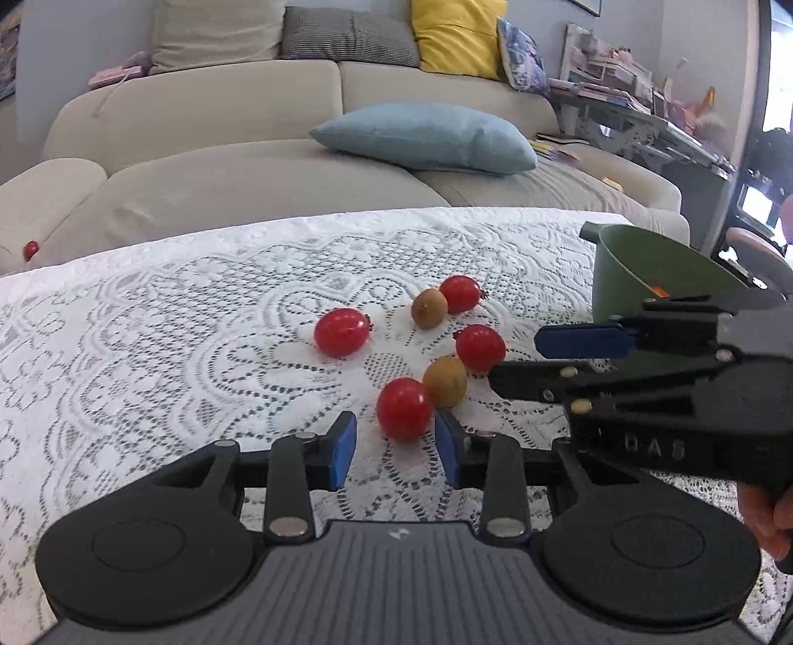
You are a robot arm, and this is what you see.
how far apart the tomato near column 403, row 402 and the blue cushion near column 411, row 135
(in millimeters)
618
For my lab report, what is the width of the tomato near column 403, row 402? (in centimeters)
2.7
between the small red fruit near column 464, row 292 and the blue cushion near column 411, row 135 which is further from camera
blue cushion
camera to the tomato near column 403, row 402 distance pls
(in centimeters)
17.6
